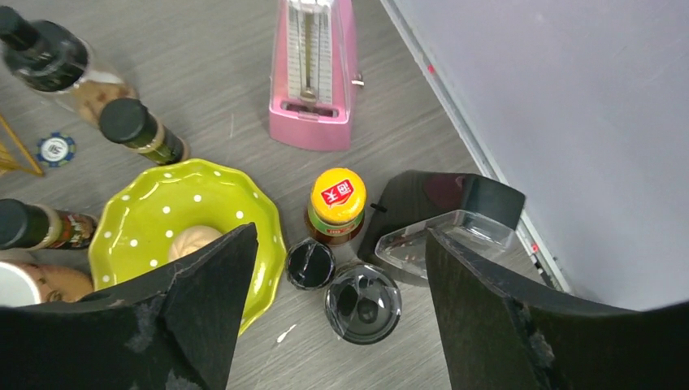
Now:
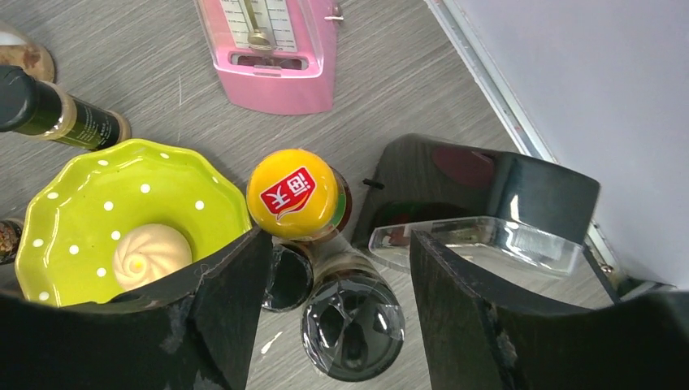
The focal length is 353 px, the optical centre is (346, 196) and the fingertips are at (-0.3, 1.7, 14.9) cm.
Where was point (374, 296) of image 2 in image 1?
[380, 279]
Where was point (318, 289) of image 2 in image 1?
[339, 273]
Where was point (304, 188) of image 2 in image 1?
[347, 191]
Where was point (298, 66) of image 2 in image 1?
[330, 115]
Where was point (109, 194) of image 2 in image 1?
[168, 200]
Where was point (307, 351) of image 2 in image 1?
[329, 320]
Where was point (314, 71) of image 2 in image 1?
[342, 119]
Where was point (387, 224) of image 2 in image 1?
[391, 231]
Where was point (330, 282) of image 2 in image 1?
[348, 268]
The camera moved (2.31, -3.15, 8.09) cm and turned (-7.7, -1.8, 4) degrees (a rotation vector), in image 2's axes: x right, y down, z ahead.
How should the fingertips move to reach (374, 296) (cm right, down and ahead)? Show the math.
Match in image 1: (380, 279)
Lens distortion: small
With the camera's turn undone = (380, 279) rotated by (7.7, 1.8, -4) degrees = (394, 228)
Parallax in y = 228 - 296 = -68 px
Pixels from centre = 228 - 196 = 32 px
Depth = (focal length × move down - pixels from centre × move ahead) / parallax = (353 × (-3.15) - 32 × 8.09) / (-68) = (-1111.95 - 258.88) / (-68) = -1370.83 / (-68) = 20.2 cm
Right of the camera = (x - centre x) × depth / focal length = (374 - 346) × 20.2 / 353 = 1.6 cm
Down from the camera = (y - centre y) × depth / focal length = (296 - 196) × 20.2 / 353 = 5.7 cm
From the fingertips = (right, down, depth) - fingertips = (1.6, 5.7, 20.2) - (-0.3, 1.7, 14.9) = (1.9, 4.0, 5.3) cm
Would closing now pinch that exact spot? no
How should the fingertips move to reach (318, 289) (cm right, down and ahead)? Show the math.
Match in image 1: (339, 273)
Lens distortion: small
With the camera's turn undone = (339, 273) rotated by (7.7, 1.8, -4) degrees = (354, 224)
Parallax in y = 224 - 289 = -65 px
Pixels from centre = 224 - 196 = 28 px
Depth = (focal length × move down - pixels from centre × move ahead) / parallax = (353 × (-3.15) - 28 × 8.09) / (-65) = (-1111.95 - 226.52) / (-65) = -1338.47 / (-65) = 20.6 cm
Right of the camera = (x - centre x) × depth / focal length = (318 - 346) × 20.6 / 353 = -1.6 cm
Down from the camera = (y - centre y) × depth / focal length = (289 - 196) × 20.6 / 353 = 5.4 cm
From the fingertips = (right, down, depth) - fingertips = (-1.6, 5.4, 20.6) - (-0.3, 1.7, 14.9) = (-1.3, 3.7, 5.7) cm
Would closing now pinch that exact spot? no
